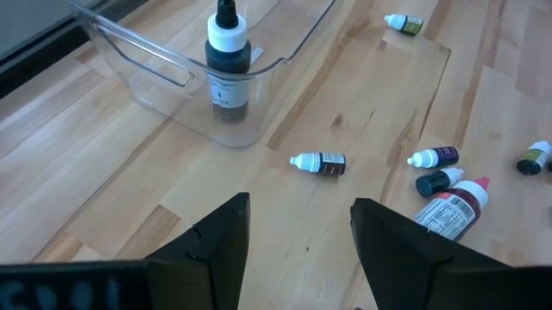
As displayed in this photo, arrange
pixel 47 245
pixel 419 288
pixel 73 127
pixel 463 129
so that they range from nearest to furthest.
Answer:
1. pixel 419 288
2. pixel 47 245
3. pixel 73 127
4. pixel 463 129

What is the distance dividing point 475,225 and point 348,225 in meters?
0.122

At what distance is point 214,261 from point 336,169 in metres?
0.200

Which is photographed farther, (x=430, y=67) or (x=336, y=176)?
(x=430, y=67)

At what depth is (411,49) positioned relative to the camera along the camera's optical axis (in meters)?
0.360

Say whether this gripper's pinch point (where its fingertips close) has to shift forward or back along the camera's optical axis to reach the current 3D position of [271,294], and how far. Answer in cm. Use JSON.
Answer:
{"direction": "forward", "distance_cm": 9.9}

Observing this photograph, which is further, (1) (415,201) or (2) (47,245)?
(1) (415,201)

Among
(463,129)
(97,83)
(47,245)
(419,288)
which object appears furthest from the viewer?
(463,129)

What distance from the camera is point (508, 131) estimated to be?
312 millimetres

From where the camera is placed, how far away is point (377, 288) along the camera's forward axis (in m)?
0.086

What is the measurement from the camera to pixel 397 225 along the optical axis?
7.9 cm

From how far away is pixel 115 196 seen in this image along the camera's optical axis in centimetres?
22.8

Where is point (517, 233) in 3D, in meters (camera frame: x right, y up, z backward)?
(0.220, -0.070, -0.255)

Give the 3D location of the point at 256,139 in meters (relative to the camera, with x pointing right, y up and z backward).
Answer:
(-0.021, 0.017, -0.269)

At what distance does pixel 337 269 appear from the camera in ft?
0.729

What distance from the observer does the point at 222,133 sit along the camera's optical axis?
0.267m

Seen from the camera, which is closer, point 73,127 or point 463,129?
point 73,127

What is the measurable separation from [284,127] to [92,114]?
0.597 ft

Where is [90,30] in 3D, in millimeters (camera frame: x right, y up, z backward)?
(-141, 96, -208)

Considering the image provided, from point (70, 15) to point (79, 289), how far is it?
0.370 meters

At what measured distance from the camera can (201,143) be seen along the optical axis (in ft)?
0.854

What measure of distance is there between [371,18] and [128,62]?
0.317 m

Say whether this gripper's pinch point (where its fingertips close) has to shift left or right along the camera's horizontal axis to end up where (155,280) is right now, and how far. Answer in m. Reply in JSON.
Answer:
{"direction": "left", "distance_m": 0.026}

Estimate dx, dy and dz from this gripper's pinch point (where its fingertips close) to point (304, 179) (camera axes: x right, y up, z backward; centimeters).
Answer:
(1.4, -0.1, -14.6)

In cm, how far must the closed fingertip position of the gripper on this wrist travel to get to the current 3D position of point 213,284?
5.6

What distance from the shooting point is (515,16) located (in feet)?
1.393

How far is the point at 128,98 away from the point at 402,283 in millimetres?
285
